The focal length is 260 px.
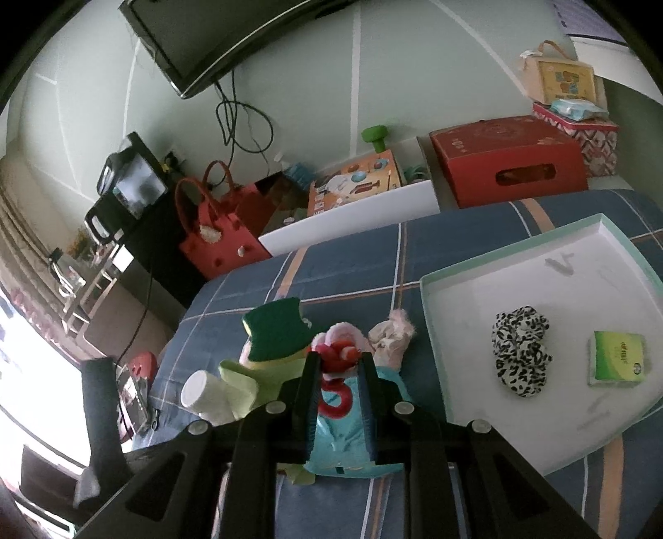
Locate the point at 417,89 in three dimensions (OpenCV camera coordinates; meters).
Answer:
(0.211, -0.529, 0.486)

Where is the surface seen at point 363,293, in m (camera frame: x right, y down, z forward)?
(0.037, 0.002, 0.346)

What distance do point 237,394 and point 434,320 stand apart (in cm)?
22.3

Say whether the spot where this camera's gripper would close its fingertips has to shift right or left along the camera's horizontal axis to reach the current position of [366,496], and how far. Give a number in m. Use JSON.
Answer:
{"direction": "right", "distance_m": 0.026}

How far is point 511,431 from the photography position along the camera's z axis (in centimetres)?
15.2

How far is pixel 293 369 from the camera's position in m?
0.239

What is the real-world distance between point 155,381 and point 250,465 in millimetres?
597

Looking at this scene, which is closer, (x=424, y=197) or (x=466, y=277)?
(x=466, y=277)

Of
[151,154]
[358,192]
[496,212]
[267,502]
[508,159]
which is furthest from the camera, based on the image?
[151,154]

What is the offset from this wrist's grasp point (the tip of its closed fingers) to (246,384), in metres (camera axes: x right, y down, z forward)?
(-0.090, 0.055, 0.101)

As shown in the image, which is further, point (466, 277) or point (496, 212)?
point (496, 212)

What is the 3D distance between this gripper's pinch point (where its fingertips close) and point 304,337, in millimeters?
126

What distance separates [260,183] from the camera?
617 mm

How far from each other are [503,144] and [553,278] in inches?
12.96

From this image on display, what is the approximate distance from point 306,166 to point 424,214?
46.0cm

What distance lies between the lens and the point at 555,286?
206 mm

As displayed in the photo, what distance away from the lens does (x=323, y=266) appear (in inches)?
17.15

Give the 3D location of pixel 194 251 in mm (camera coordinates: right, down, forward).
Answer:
(-424, -121, 669)

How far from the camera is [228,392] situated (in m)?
0.235

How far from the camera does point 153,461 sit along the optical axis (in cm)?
4.4

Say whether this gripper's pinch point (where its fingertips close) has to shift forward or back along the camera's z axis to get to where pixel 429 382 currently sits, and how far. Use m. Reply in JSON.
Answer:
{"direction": "forward", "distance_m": 0.096}

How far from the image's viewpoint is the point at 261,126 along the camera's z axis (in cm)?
63.0

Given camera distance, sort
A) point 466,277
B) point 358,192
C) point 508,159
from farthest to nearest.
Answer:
point 358,192 > point 508,159 > point 466,277

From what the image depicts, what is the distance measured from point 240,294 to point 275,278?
94 mm

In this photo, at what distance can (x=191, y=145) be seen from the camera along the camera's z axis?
0.692 meters

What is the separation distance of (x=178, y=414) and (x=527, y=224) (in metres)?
0.647
